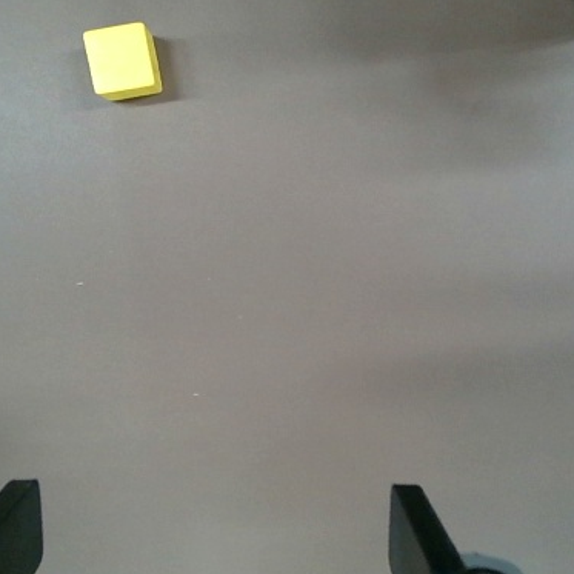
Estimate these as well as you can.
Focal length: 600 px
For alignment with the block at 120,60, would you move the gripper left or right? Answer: left
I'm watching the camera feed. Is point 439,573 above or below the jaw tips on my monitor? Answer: below
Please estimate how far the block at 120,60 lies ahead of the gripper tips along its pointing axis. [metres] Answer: 0.335 metres
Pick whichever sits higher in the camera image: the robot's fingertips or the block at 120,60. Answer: the block at 120,60
